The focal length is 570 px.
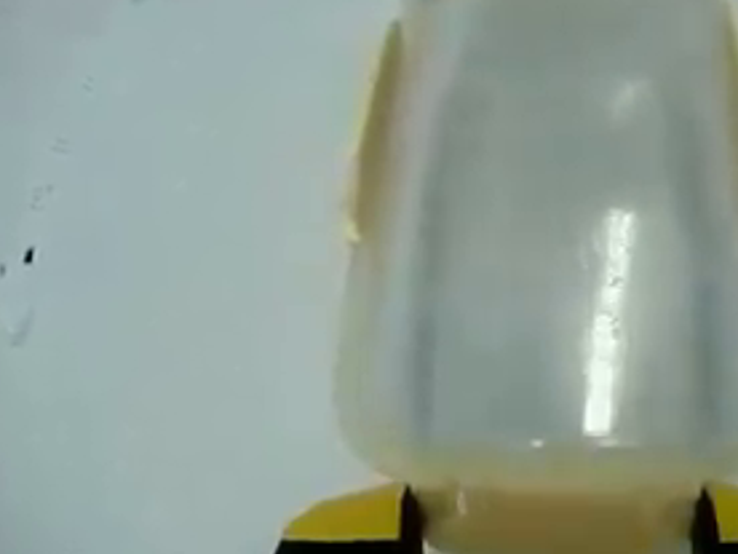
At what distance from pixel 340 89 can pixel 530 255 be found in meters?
0.133

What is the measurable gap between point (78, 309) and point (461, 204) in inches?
8.54

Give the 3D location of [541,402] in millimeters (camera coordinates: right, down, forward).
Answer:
(54, 41, 174)

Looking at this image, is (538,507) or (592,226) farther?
(592,226)

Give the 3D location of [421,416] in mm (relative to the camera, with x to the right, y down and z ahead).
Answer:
(16, 46, 186)

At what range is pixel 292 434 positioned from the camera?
21.7 centimetres

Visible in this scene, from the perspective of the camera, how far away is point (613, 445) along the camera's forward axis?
160 mm

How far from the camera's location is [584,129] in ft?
0.665

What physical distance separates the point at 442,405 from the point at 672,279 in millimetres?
89

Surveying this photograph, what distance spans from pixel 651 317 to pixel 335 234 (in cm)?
13.1

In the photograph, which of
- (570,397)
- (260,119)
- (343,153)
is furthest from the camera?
(260,119)

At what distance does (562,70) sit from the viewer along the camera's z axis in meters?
0.212

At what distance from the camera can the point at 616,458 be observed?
0.517 ft

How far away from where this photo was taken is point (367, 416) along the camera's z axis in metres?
0.206

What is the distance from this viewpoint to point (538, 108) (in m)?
0.212

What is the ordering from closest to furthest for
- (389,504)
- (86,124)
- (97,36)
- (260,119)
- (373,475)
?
(389,504) < (373,475) < (260,119) < (86,124) < (97,36)

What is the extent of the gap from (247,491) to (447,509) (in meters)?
0.129

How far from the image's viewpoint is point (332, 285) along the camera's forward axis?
0.762 ft

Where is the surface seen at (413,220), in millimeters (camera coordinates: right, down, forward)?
(17, -21, 217)

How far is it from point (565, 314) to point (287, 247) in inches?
4.83

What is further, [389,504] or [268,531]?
[268,531]

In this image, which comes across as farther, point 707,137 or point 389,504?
point 707,137

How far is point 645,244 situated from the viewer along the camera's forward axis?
180mm
